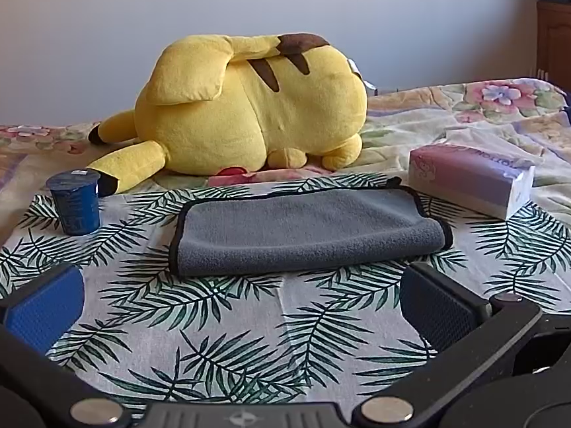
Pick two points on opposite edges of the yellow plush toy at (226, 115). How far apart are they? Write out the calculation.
Real size ≈ 20.8 cm
Opposite edges: (217, 35), (232, 167)
Size in pixels = sqrt((232 - 217)^2 + (167 - 35)^2) = 133 px
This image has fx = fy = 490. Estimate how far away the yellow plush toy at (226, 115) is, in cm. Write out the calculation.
Distance from the camera = focal length * real size / size in pixels = 490 * 20.8 / 133 = 76.6 cm
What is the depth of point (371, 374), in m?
0.326
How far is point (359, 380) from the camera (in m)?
0.322
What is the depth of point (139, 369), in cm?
34.4
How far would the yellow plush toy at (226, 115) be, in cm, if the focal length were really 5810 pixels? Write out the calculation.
Distance from the camera = focal length * real size / size in pixels = 5810 * 20.8 / 133 = 908.6 cm
